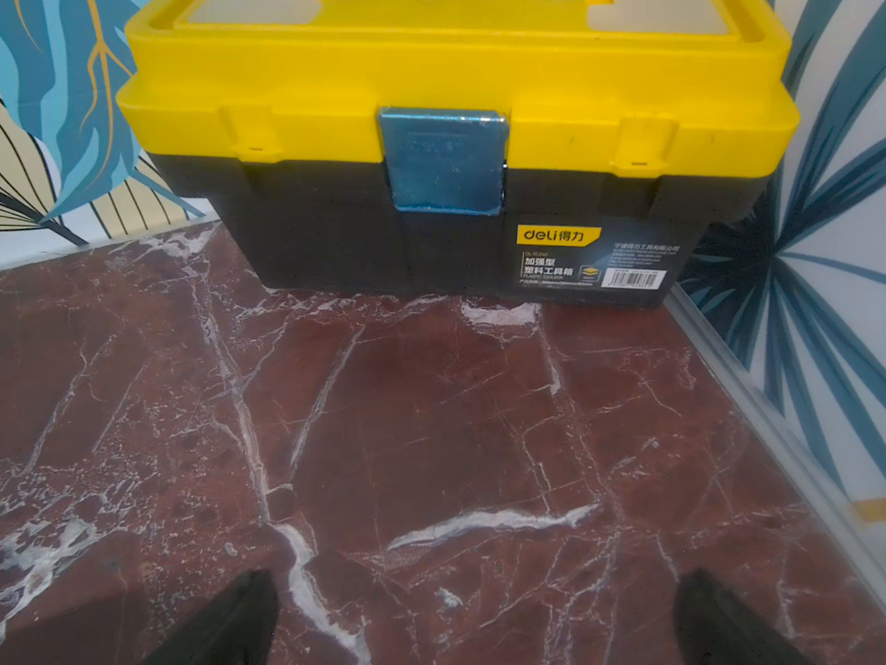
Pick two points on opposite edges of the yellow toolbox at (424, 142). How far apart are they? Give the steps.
Physical size: about 34.2 cm
Edge pixels: (140, 142), (787, 142)
Apparent size = 787 - 140 = 647 px
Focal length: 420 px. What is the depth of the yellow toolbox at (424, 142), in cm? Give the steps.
Distance from the camera = focal length * physical size / apparent size = 420 * 34.2 / 647 = 22.2 cm
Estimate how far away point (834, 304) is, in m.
0.28
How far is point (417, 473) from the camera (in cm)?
27.8
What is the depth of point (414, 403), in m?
0.30
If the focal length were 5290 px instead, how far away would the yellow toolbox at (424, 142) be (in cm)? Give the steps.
Distance from the camera = focal length * physical size / apparent size = 5290 * 34.2 / 647 = 279.6 cm
